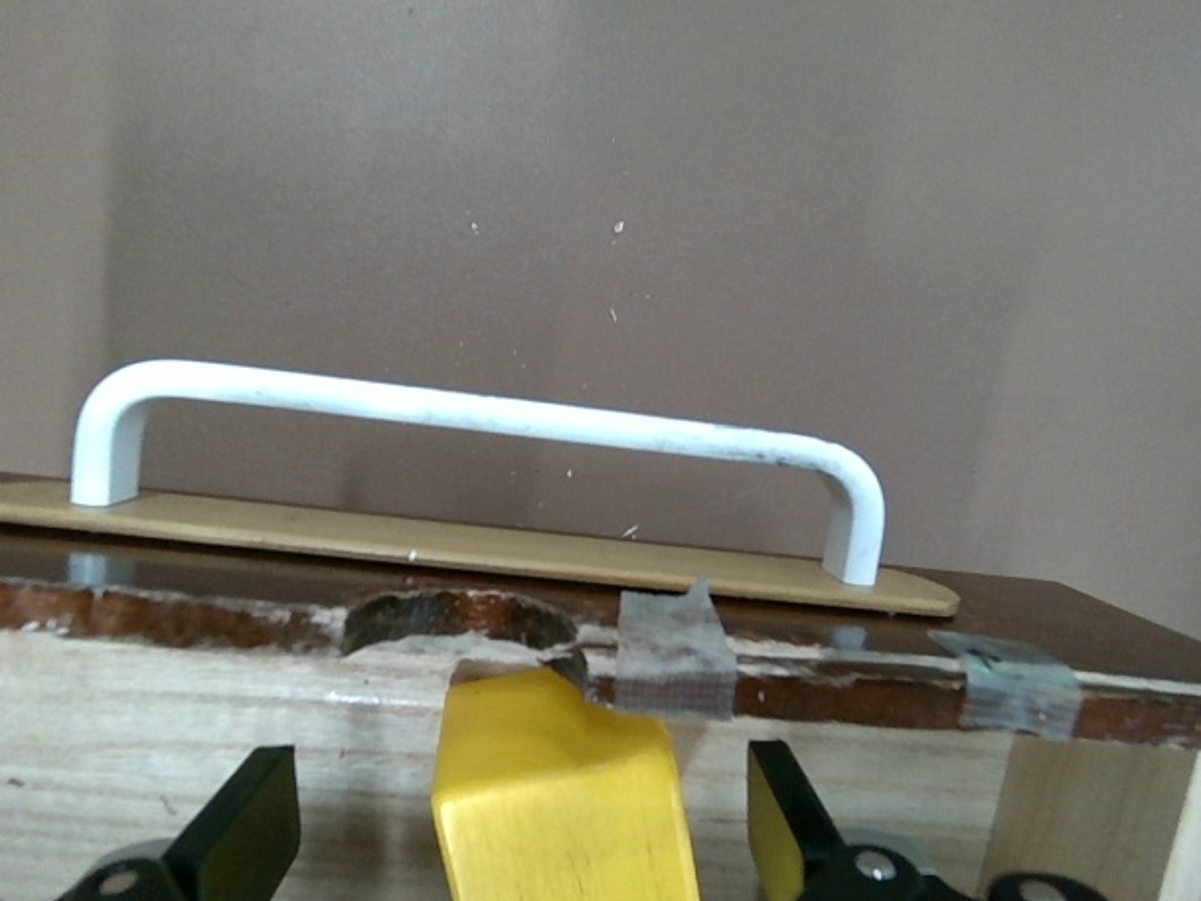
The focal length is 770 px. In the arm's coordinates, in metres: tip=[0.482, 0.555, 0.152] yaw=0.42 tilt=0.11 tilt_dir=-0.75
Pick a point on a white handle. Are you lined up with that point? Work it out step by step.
White handle: pixel (115, 413)
Going straight down, the gripper lands at: (523, 755)
Gap right in the picture ≈ -0.077 m
Gap up in the picture ≈ 0.075 m
Picture right, in the arm's axes = (cos(yaw), sin(yaw)) = (cos(0.42), sin(0.42)) = (0.913, 0.408)
Picture up, in the arm's axes = (-sin(yaw), cos(yaw)) = (-0.408, 0.913)
Move = gap right × picture right + gap up × picture up = -0.077 × (0.913, 0.408) + 0.075 × (-0.408, 0.913) = (-0.101, 0.037) m
Target = tip + move = (0.482, 0.555) + (-0.101, 0.037) = (0.381, 0.592) m
Distance to move = √((-0.101)² + 0.037²) = 0.108 m
Lined up (within 0.02 m)? 0.108 ≥ 0.02, so no
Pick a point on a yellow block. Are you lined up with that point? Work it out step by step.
Yellow block: pixel (558, 795)
Going straight down, the gripper lands at: (523, 755)
Gap right in the picture ≈ 0.007 m
Gap up in the picture ≈ 0.003 m
Picture right, in the arm's axes = (cos(yaw), sin(yaw)) = (cos(0.42), sin(0.42)) = (0.913, 0.408)
Picture up, in the arm's axes = (-sin(yaw), cos(yaw)) = (-0.408, 0.913)
Move = gap right × picture right + gap up × picture up = 0.007 × (0.913, 0.408) + 0.003 × (-0.408, 0.913) = (0.005, 0.006) m
Target = tip + move = (0.482, 0.555) + (0.005, 0.006) = (0.487, 0.561) m
Distance to move = √(0.005² + 0.006²) = 0.008 m
Lined up (within 0.02 m)? 0.008 < 0.02, so yes
